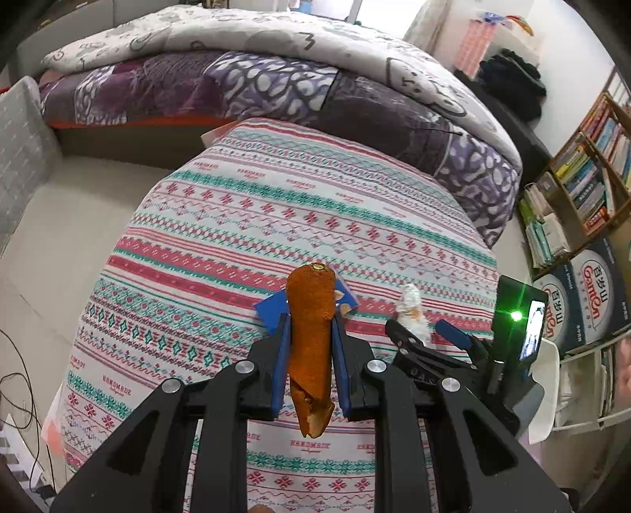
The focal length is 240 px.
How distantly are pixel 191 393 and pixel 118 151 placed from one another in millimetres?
895

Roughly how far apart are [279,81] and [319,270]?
0.436 metres

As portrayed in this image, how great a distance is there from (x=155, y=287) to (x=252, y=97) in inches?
15.34

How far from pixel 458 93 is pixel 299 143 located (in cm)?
48.1

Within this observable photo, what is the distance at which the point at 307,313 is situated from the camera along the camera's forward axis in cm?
11.6

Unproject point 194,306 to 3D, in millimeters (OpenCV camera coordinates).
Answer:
(-122, 47, 232)

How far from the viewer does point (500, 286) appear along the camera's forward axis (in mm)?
131

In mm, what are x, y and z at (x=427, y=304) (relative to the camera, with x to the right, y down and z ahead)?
(154, 56, 292)

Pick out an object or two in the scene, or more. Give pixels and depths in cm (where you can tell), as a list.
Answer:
- flattened blue snack box (272, 312): 23.1 cm
- wad (410, 312): 25.2 cm
- bookshelf (584, 186)
- long orange peel (312, 339): 10.9 cm
- patterned tablecloth (237, 221): 28.8 cm

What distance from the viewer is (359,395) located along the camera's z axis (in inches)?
2.60

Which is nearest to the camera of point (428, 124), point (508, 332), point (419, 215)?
point (508, 332)

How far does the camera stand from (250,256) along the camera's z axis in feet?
0.892

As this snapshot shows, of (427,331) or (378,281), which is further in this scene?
(378,281)

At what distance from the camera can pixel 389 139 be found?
0.412 metres

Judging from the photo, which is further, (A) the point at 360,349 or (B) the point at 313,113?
(B) the point at 313,113

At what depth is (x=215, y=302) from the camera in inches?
9.42

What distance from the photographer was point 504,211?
0.426 m

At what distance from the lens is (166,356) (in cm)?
20.1
